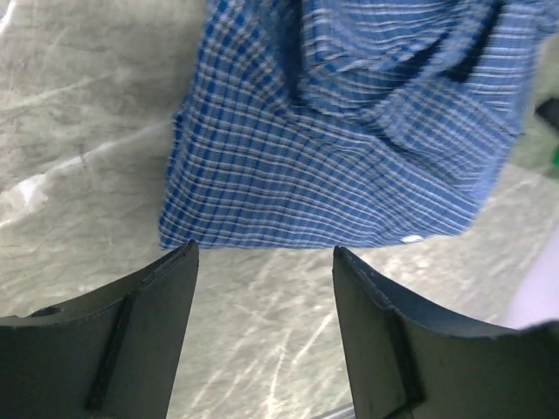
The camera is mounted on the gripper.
### So how far away from us is pixel (138, 336) in this picture?
88 millimeters

### Does pixel (39, 106) appear closer to the camera than pixel (507, 214) in this picture? Reply YES or NO.
YES

### Please tell me the depth of pixel (346, 195) as seen from the camera.
199 millimeters

### Please verify whether the lens is less than 320 millimeters from pixel (340, 165). Reply YES or NO.
YES

